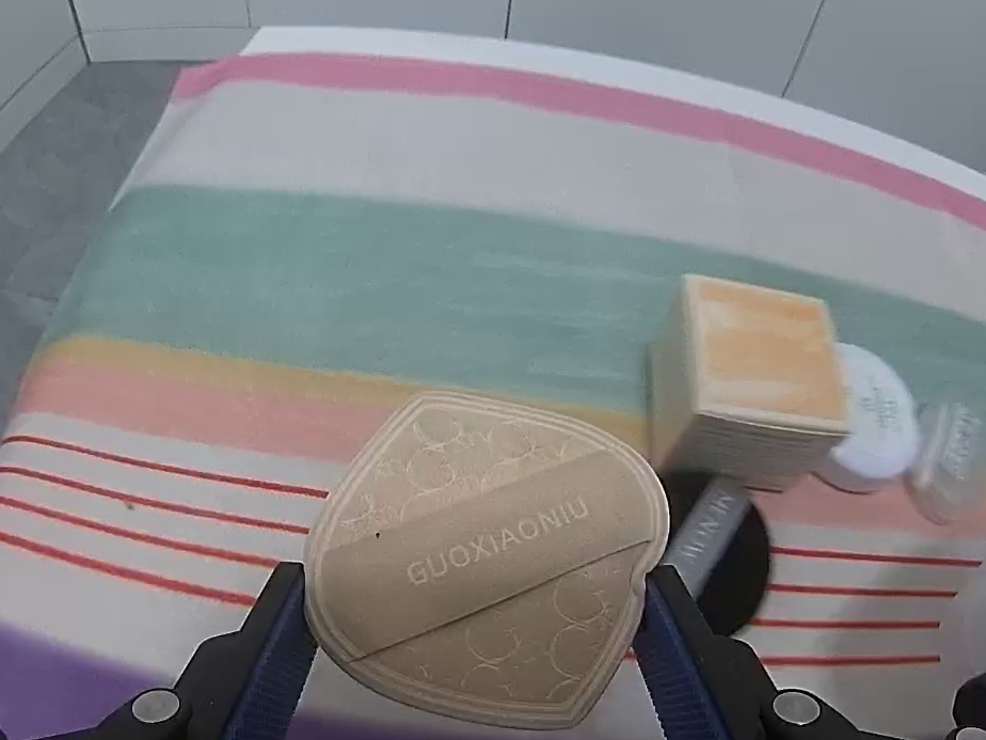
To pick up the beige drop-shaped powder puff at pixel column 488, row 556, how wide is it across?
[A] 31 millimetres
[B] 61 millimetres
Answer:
B
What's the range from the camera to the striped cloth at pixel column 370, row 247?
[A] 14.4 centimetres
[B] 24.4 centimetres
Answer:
B
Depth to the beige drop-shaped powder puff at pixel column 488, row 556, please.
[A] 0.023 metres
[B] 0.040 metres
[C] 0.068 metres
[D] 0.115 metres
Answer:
D
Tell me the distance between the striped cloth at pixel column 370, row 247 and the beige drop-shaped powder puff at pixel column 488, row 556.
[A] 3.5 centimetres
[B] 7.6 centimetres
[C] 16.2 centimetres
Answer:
C
